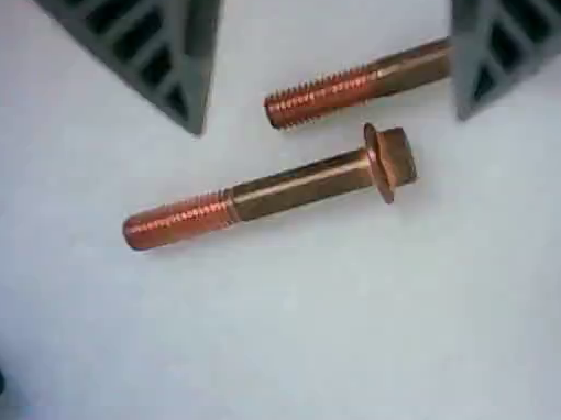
(1) Distance of the point at (x=25, y=410) relative to the point at (x=12, y=277)?
A. 53 mm B. 118 mm C. 79 mm D. 177 mm
Solution: C
(2) I'd like the distance from the camera to the point at (x=25, y=410).
A. 41 mm B. 80 mm C. 297 mm D. 154 mm
Solution: C
(3) Under 610 mm from the camera, the point at (x=79, y=304)?
A. Yes B. No
Solution: A
(4) What's the distance between the point at (x=79, y=304) and the point at (x=75, y=376)?
A. 42 mm B. 422 mm C. 91 mm D. 196 mm
Solution: A
(5) Give me the depth of the point at (x=110, y=241).
A. 489 mm B. 776 mm C. 308 mm
Solution: C
(6) Range to the point at (x=438, y=24)?
A. 308 mm B. 213 mm
Solution: A
(7) The point at (x=110, y=241) from the point at (x=139, y=273), distance?
Solution: 27 mm
